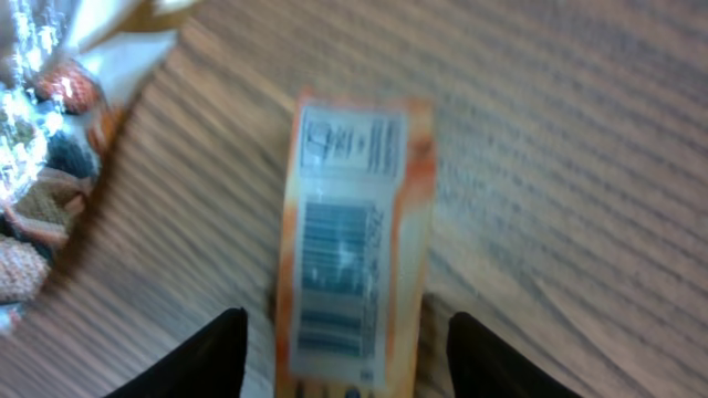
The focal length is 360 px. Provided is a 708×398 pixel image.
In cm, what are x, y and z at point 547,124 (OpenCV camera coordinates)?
(6.1, -2.3, 11.1)

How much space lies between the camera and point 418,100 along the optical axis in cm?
11.1

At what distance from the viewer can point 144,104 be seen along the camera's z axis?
0.365 feet

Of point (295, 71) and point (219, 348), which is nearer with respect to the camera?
point (219, 348)

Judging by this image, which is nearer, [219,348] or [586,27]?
[219,348]

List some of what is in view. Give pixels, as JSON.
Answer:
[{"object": "orange packet", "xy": [352, 254]}]

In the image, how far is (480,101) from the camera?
11.1 cm

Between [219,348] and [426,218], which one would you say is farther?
[426,218]

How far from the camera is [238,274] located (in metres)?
0.111

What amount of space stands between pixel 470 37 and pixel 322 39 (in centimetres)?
4.6

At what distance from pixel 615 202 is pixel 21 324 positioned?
0.618 ft

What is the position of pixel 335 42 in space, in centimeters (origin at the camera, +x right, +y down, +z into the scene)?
(-0.5, -4.8, 11.1)

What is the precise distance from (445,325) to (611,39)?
104mm

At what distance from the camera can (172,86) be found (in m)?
0.111

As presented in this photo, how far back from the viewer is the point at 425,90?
111 mm

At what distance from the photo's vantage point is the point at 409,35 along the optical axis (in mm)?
112

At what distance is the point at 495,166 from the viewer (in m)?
0.111

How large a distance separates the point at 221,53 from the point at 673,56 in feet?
0.463
